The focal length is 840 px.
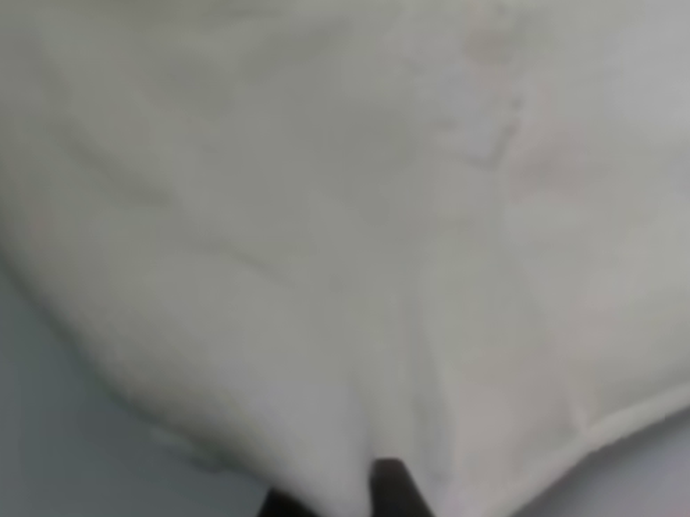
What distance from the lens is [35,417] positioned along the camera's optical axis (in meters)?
0.184

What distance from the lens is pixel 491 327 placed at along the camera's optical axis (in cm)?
18.9

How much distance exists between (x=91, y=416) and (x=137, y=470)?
0.016 metres

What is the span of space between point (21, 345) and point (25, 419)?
1.7 centimetres

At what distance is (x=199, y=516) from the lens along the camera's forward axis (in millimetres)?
186

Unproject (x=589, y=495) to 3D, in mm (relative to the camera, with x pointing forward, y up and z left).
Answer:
(185, -52, -53)

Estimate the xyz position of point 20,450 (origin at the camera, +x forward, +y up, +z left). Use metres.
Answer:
(0.184, -0.043, 0.072)

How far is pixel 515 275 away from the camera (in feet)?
0.629

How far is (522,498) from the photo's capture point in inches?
7.23

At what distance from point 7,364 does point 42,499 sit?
0.031 meters

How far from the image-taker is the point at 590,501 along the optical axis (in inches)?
7.29

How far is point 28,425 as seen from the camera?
0.184 metres

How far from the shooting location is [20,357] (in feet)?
0.600

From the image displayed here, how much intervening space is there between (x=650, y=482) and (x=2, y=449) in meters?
0.142

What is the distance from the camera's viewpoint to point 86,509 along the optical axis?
0.185 metres

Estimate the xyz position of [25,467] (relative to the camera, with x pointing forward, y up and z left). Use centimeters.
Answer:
(18.5, -4.7, 7.1)
